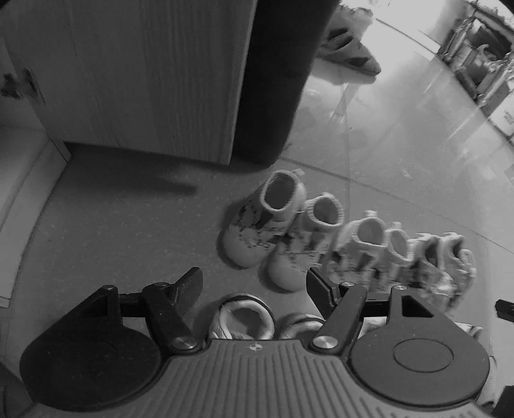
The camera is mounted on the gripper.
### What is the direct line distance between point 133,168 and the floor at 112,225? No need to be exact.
around 4 inches

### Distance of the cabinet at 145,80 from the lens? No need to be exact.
around 8 inches

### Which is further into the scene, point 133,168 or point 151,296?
point 133,168

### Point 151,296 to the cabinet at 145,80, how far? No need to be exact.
around 8 inches

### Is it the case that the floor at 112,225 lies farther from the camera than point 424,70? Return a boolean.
false

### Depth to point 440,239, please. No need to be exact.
around 12 inches

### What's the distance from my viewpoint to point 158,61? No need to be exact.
around 7 inches

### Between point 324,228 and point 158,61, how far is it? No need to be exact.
around 10 inches

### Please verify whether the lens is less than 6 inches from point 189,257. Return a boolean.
false

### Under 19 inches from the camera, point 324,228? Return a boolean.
true

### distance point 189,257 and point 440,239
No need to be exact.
around 15 inches

